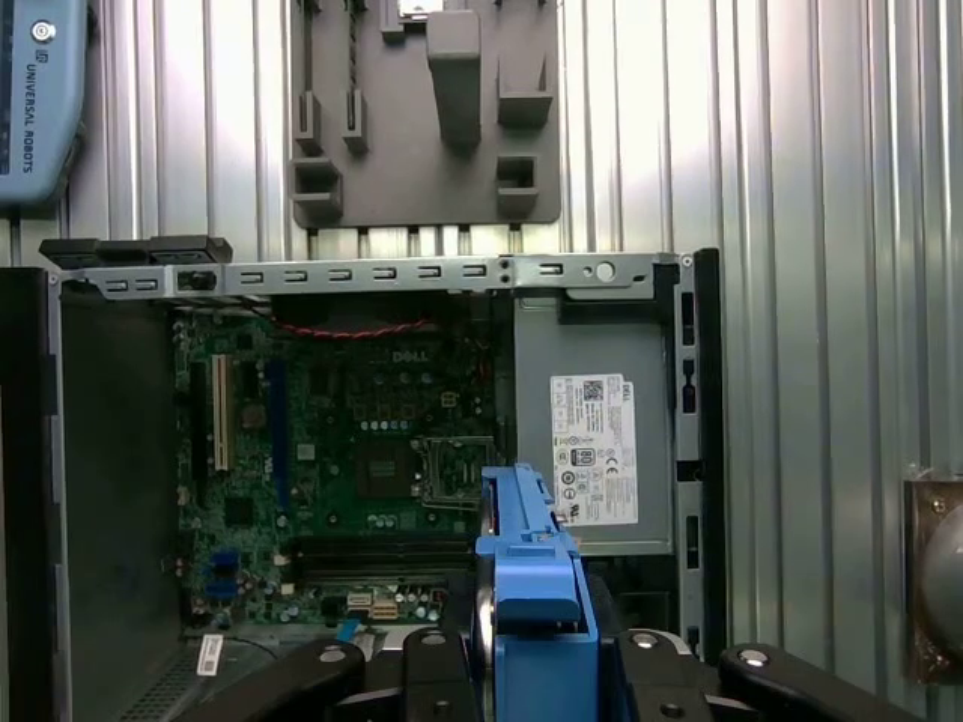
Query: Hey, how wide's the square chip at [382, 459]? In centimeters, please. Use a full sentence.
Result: The span of the square chip at [382, 459] from edge to edge is 4.2 cm.
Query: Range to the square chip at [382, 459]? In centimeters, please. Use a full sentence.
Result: In this image, the depth of the square chip at [382, 459] is roughly 44.8 cm.
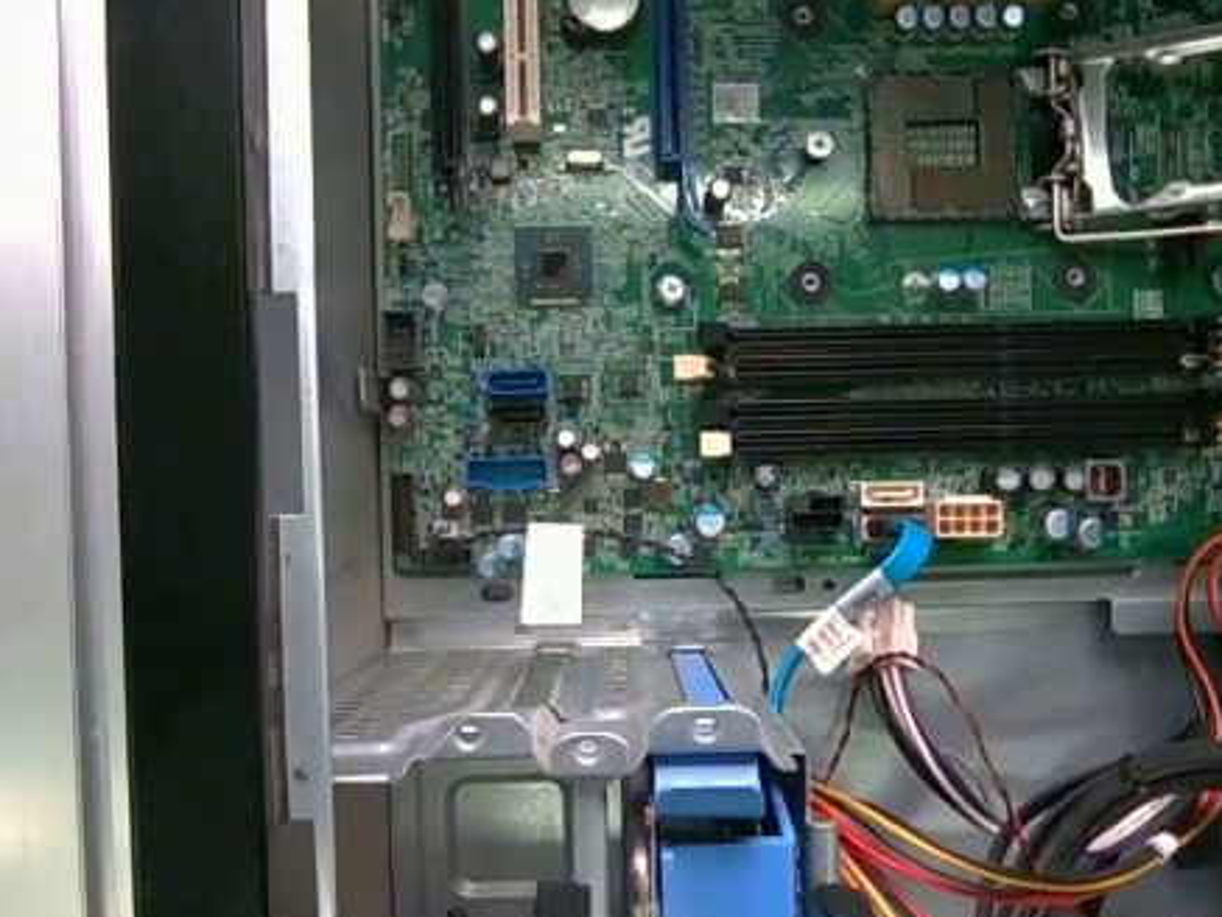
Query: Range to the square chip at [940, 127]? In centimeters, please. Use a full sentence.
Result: In this image, the depth of the square chip at [940, 127] is roughly 31.3 cm.
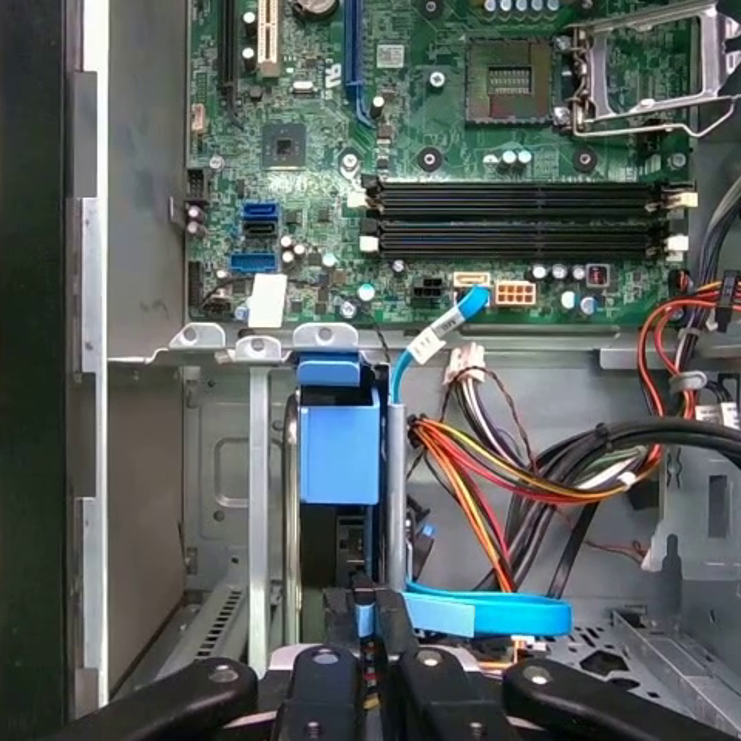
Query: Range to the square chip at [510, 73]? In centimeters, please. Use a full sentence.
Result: In this image, the depth of the square chip at [510, 73] is roughly 29.8 cm.
